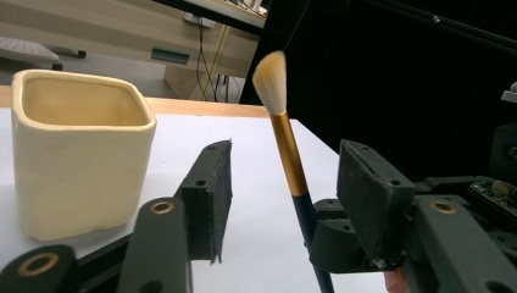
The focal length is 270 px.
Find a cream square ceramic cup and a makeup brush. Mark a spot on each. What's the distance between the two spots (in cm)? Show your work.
Cream square ceramic cup: pixel (83, 116), depth: about 23.2 cm
Makeup brush: pixel (270, 78), depth: about 8.9 cm
Offset across the image: about 15.8 cm
Depth offset = 23.2 - 8.9 = 14.3 cm
Total distance = sqrt(offset across the image^2 + depth offset^2) = sqrt(15.8^2 + 14.3^2) = 21.3 cm
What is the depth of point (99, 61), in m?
1.854
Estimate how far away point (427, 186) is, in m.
0.154
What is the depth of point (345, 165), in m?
0.096
